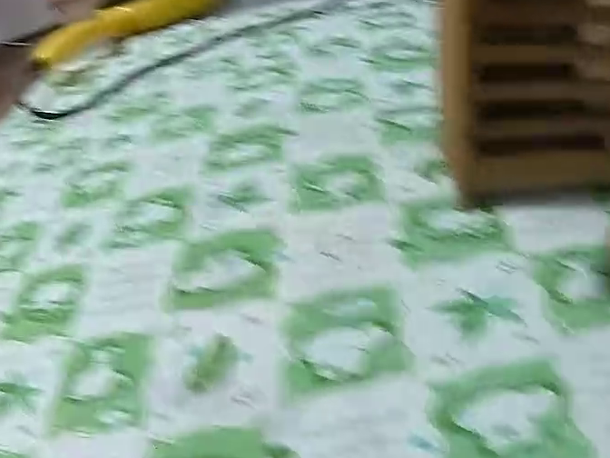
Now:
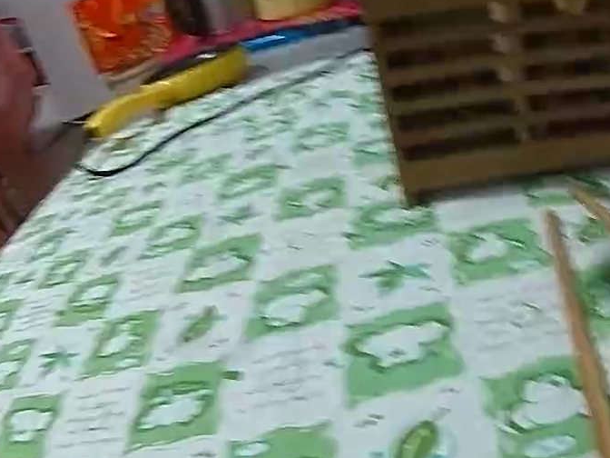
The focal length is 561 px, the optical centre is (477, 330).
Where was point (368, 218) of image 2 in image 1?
[418, 220]
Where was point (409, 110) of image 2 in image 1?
[497, 96]
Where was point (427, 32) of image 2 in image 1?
[539, 5]
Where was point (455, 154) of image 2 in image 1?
[535, 156]
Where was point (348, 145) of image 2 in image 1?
[368, 112]
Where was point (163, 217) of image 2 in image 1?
[134, 186]
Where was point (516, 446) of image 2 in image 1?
out of view
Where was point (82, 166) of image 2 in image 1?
[24, 104]
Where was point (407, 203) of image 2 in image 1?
[462, 203]
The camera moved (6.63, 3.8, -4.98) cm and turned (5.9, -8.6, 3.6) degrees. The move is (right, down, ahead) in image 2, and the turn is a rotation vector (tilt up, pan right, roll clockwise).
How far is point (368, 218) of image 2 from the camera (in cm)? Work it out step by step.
In image 1: (418, 220)
Lens distortion: small
Without the rotation = (418, 220) rotated by (-5.9, 8.6, -3.6) degrees = (498, 281)
Shift in x = 498 − 368 = 130 px
Pixels from centre = 498 − 477 = 21 px
Depth = (focal length × move right − pixels from centre × move ahead) / shift = (561 × 6.63 − 21 × (-4.98)) / 130 = (3719.43 − (-104.58)) / 130 = 3824.01 / 130 = 29.4 cm
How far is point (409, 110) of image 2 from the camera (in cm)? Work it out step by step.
In image 1: (497, 96)
Lens distortion: too large to triangulate
Depth by eye ≈ 26.0 cm
